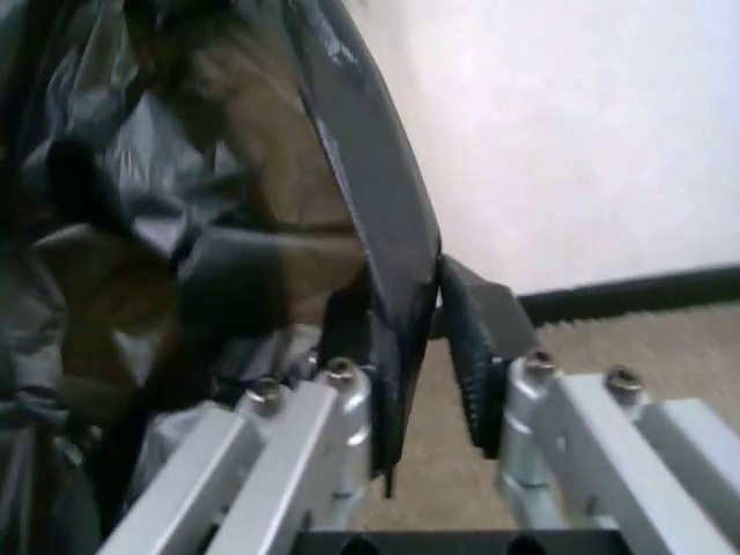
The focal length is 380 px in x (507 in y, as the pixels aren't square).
### For this image, determine the depth of the spot at <702, 44>. In centimeters, please.
36.3

### What's the straight distance from the spot at <468, 76> over to the spot at <715, 56> (centimeters)?
24.2

### How much distance separates the camera from the spot at <516, 67> (centimeters)?
37.9

### Please tell me the depth of the spot at <698, 89> as seen from the camera. In centimeters, please.
38.9

